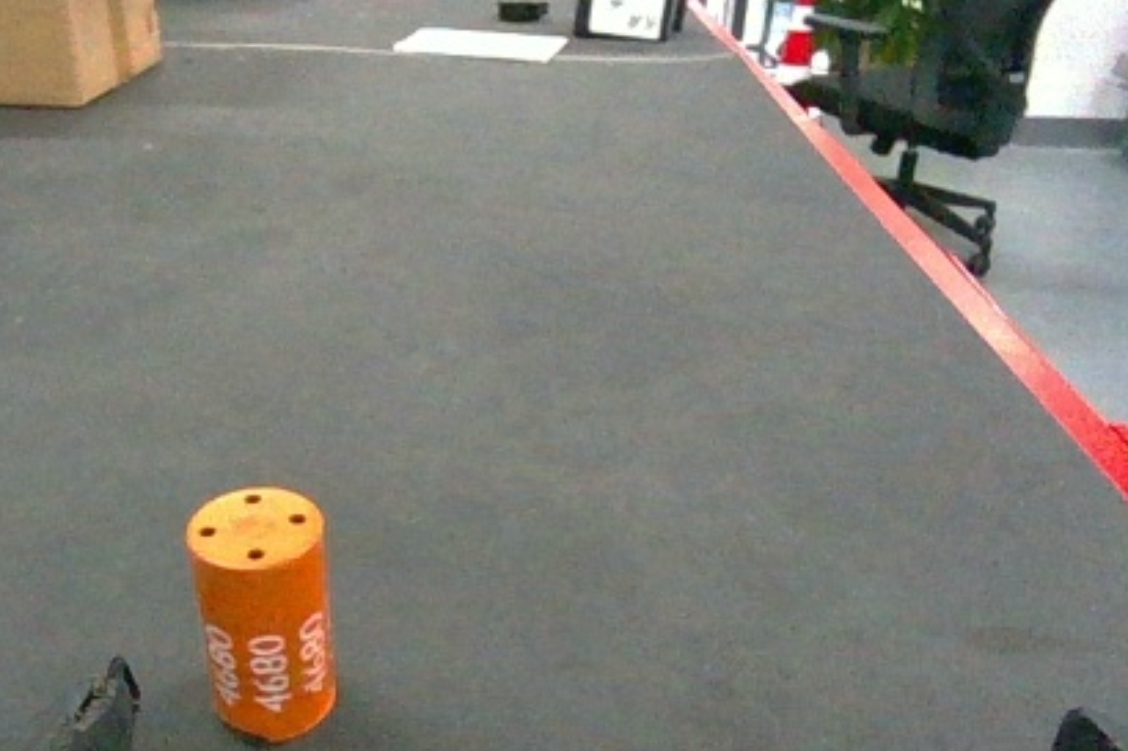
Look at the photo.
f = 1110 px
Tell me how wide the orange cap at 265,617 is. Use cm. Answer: 4.2 cm
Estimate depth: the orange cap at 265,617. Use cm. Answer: 35.8 cm
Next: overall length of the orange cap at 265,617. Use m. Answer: 0.090 m
